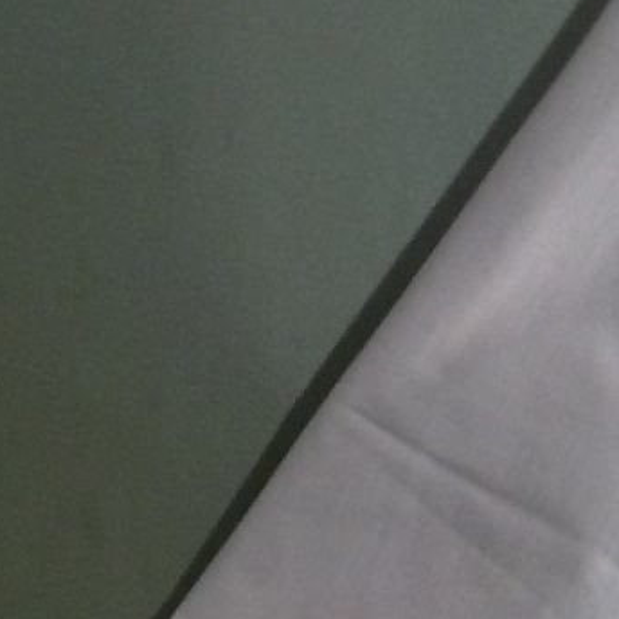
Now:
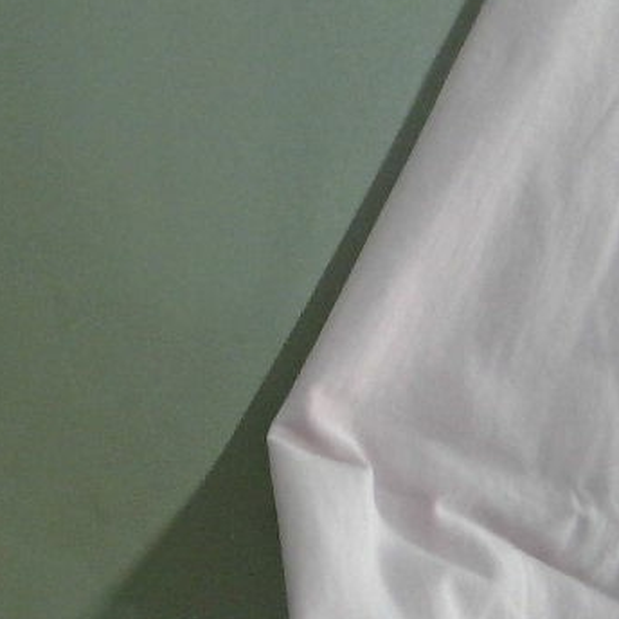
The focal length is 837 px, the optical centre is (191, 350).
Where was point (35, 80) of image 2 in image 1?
out of view
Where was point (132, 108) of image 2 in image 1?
[206, 41]
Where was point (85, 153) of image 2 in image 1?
[141, 87]
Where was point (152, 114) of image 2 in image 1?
[230, 51]
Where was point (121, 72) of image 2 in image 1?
out of view
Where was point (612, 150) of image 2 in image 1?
out of view
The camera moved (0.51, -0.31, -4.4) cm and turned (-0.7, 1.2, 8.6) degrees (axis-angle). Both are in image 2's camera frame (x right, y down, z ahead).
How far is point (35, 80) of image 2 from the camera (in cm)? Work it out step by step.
Same point in image 1: out of view, so can't triangulate
Estimated depth ≈ 21.7 cm
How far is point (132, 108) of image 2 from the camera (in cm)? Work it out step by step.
Same point in image 1: (206, 41)
Lens distortion: small
With the camera's turn undone = (206, 41) rotated by (0.7, -1.2, -8.6) degrees = (141, 32)
Shift in y = 32 − 108 = -76 px
Pixels from centre = 32 − 350 = -318 px
Depth = (focal length × move down − pixels from centre × move ahead) ÷ shift = (837 × (-0.31) − (-318) × (-4.4)) ÷ (-76) = (-259.47 − 1399.2) ÷ (-76) = -1658.67 ÷ (-76) = 21.8 cm
